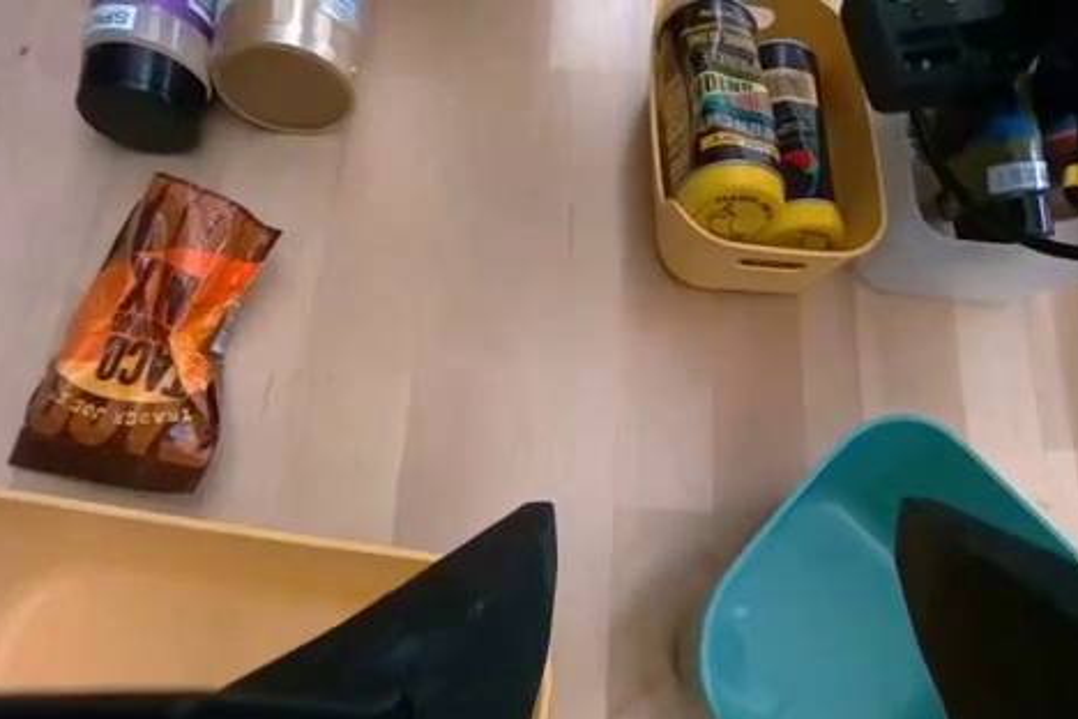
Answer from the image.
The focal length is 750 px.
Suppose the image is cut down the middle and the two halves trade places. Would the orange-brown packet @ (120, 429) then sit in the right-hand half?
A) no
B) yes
B
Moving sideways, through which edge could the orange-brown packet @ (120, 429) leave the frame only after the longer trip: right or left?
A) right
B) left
A
